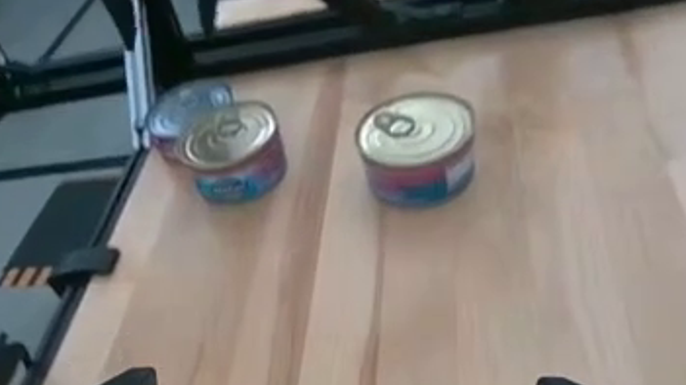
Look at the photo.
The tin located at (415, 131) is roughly 8 centimetres across.
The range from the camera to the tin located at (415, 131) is 45 centimetres.
